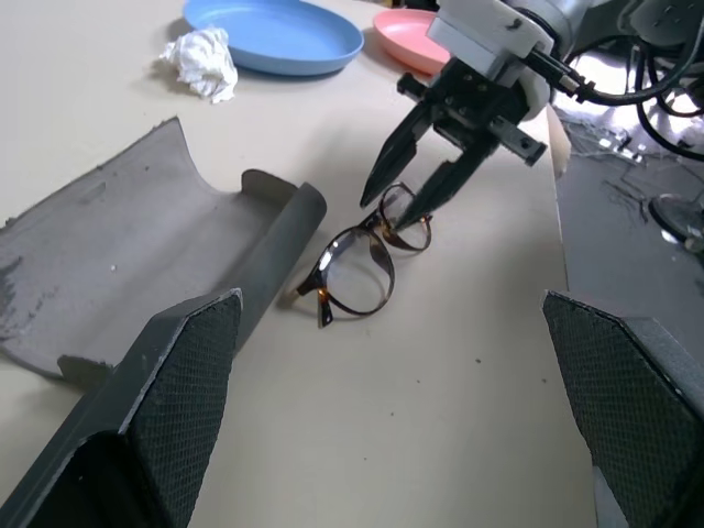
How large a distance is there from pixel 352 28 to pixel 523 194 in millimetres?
298

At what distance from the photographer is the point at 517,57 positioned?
0.219 meters

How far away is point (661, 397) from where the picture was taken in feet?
0.207

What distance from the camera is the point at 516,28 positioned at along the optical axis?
0.200m

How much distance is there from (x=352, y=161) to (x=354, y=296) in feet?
0.457

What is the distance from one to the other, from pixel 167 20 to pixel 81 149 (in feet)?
0.880

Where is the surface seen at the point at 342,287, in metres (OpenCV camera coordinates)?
(-0.006, 0.012, 0.249)

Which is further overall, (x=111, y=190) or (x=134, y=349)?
(x=111, y=190)

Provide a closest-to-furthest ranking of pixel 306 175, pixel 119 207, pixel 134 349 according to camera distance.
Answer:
1. pixel 134 349
2. pixel 119 207
3. pixel 306 175

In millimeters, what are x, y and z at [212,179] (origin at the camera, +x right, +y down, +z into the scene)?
(-94, -58, 294)

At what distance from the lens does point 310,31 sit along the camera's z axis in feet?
1.729

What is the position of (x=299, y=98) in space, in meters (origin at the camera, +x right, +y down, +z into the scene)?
(-0.050, -0.158, 0.409)

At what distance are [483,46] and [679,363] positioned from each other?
0.638 ft

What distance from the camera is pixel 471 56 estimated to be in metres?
0.223

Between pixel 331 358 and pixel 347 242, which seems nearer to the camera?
pixel 331 358

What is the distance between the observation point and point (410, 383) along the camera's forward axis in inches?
8.44

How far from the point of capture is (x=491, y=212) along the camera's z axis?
0.335 metres

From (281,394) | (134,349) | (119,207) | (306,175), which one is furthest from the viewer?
(306,175)

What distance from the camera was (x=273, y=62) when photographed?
0.407 m

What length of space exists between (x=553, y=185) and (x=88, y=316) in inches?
14.66

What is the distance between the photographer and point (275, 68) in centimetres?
41.4

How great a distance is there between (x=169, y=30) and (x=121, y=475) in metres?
0.515

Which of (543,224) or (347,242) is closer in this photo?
(347,242)
